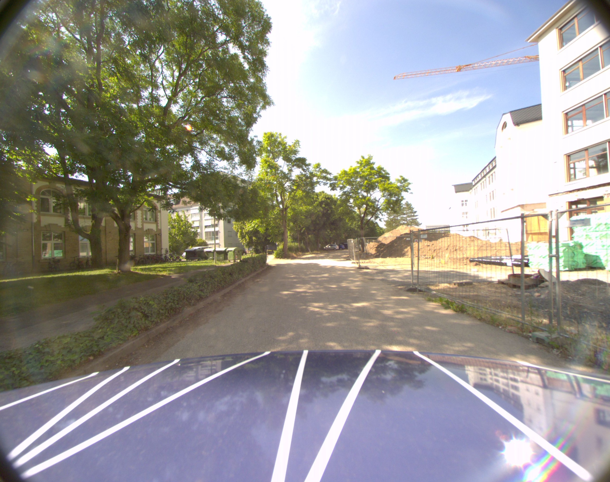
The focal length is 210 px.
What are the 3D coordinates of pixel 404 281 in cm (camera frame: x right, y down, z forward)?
(446, 173, 974)

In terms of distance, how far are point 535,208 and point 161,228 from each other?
48.3 metres

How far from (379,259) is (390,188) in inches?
301

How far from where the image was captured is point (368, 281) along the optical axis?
9.73 m

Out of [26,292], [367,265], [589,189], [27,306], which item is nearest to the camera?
[27,306]

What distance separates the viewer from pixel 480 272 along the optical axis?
37.1ft

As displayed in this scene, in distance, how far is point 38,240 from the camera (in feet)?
54.4

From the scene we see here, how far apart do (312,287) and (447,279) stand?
6.13 m

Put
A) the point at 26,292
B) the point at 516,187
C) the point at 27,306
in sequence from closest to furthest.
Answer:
the point at 27,306, the point at 26,292, the point at 516,187

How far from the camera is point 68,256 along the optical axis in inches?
708

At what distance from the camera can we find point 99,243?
15.4m

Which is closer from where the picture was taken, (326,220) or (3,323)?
(3,323)

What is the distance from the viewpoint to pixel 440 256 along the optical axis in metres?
18.5

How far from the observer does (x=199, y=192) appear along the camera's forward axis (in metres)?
6.72

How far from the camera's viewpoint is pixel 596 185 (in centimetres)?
1707

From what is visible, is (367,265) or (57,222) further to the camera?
(57,222)

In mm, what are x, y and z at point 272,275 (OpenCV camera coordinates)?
(-1962, 1842, 12394)

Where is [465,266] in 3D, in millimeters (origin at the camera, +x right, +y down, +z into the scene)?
(10031, 1444, 13498)

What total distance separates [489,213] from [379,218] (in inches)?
1671

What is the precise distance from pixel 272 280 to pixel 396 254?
49.4 ft

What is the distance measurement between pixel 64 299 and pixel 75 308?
1292mm

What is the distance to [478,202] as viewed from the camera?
6180 cm

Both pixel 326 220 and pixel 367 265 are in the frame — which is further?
pixel 326 220
